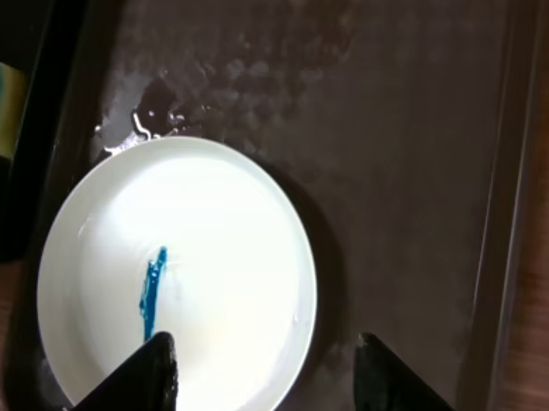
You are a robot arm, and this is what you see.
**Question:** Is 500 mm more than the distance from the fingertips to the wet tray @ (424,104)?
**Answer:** yes

